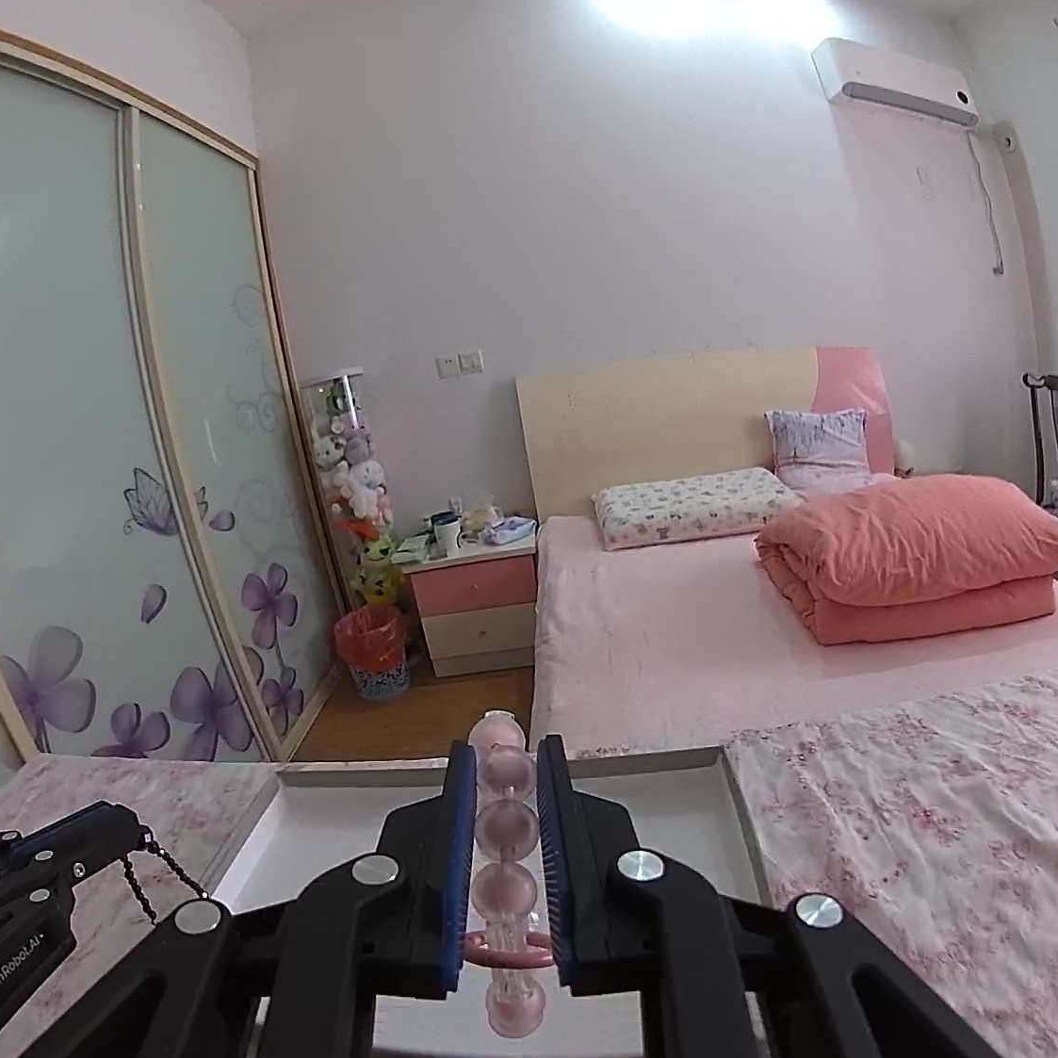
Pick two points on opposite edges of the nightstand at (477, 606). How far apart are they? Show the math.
True size ≈ 46.5 cm
Edges: (467, 543), (488, 669)
Apparent size = √((488 - 467)² + (669 - 543)²) = 128 px
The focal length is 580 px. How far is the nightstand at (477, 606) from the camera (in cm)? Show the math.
Distance from the camera = focal length × true size / apparent size = 580 × 46.5 / 128 = 210.7 cm
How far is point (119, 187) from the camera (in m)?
1.040
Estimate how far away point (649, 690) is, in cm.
104.8
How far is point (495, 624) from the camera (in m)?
2.054
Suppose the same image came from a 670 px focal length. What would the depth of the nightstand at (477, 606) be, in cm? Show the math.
Distance from the camera = focal length × true size / apparent size = 670 × 46.5 / 128 = 243.4 cm
